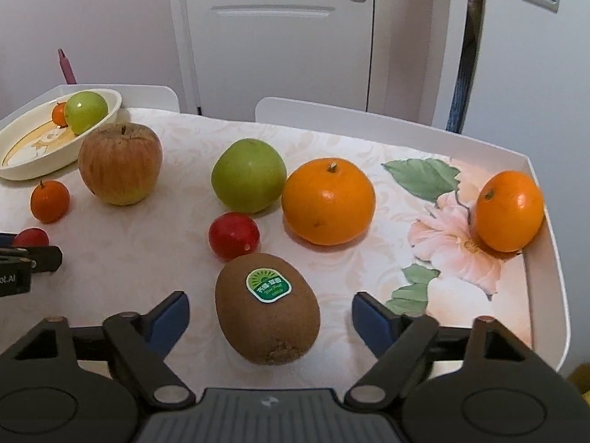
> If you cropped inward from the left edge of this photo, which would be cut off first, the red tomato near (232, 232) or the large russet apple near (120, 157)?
the large russet apple
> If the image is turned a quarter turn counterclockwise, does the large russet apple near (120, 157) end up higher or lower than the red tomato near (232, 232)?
lower
